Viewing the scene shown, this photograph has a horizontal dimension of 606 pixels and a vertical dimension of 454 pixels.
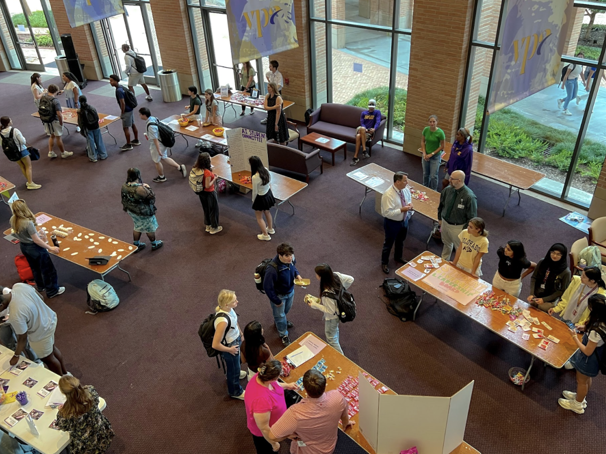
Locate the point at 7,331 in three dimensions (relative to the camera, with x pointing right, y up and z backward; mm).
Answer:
(-3391, -1207, -5498)

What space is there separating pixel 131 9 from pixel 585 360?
50.3 ft

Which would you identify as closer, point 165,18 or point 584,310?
point 584,310

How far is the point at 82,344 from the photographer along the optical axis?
255 inches

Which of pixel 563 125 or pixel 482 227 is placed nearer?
pixel 482 227

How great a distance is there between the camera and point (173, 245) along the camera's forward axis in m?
8.30

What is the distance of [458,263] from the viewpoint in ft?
20.8

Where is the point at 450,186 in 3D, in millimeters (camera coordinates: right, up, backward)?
(2011, 556, -6536)

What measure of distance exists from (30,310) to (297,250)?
4.10 meters

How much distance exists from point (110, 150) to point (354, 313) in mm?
8901

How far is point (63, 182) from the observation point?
10489mm

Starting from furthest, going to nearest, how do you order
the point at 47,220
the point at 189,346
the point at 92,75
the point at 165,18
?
the point at 92,75 → the point at 165,18 → the point at 47,220 → the point at 189,346

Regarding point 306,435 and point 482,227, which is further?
point 482,227

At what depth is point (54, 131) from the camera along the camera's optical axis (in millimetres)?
11130

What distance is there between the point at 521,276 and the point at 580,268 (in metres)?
0.89

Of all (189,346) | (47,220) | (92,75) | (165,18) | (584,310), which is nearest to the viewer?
(584,310)

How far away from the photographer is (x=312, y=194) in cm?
964

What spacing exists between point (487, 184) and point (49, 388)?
825cm

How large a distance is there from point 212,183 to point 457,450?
5.49 metres

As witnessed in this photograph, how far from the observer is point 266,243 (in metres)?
8.27

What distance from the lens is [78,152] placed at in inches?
465

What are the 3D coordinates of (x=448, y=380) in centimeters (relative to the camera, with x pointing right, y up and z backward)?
(176, -186, -579)

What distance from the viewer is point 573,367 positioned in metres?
5.23
